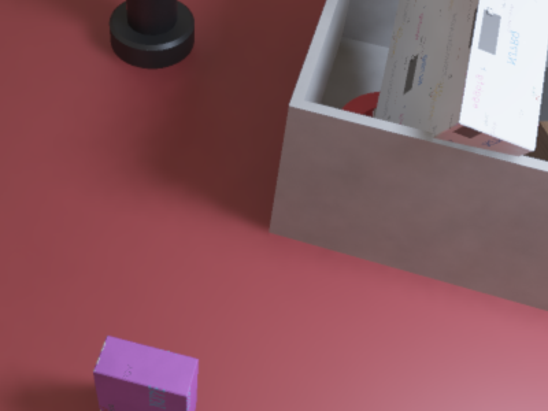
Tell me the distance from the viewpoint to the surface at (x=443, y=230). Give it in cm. 65.5 centimetres
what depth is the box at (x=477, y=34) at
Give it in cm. 57.0 centimetres
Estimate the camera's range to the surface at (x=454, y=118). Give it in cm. 55.8 centimetres
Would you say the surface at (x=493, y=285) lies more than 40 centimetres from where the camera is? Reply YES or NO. YES
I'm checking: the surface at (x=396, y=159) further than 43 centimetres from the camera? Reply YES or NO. YES
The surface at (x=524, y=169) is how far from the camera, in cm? 57.7 centimetres
